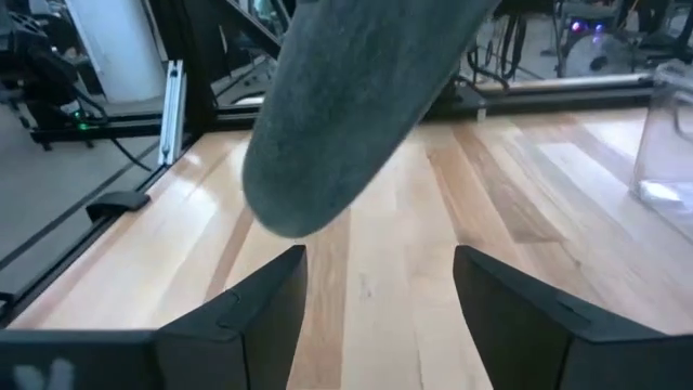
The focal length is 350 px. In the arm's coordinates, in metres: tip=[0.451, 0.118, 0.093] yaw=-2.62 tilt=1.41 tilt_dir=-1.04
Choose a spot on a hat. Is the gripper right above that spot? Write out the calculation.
Hat: at (347, 98)
Where the gripper would land: (382, 258)
Gap right in the picture ≈ -0.009 m
Gap up in the picture ≈ -0.004 m
Picture right, in the arm's axes = (cos(yaw), sin(yaw)) = (cos(-2.62), sin(-2.62)) = (-0.867, -0.498)
Picture up, in the arm's axes = (-sin(yaw), cos(yaw)) = (0.498, -0.867)
Move = gap right · picture right + gap up · picture up = -0.009 · (-0.867, -0.498) + (-0.004) · (0.498, -0.867) = (0.006, 0.008) m
Target = tip + move = (0.451, 0.118) + (0.006, 0.008) = (0.457, 0.126) m
Length of the move = √(0.006² + 0.008²) = 0.010 m
Lined up (within 0.02 m)? 0.010 < 0.02, so yes
